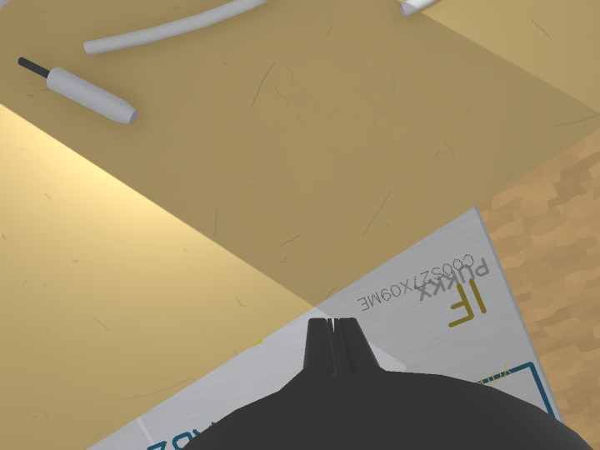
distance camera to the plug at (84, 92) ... 21.5 cm
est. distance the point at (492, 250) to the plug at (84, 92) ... 21.0 cm
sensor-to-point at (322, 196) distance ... 22.9 cm
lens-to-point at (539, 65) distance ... 21.2 cm
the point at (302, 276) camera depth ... 23.6 cm
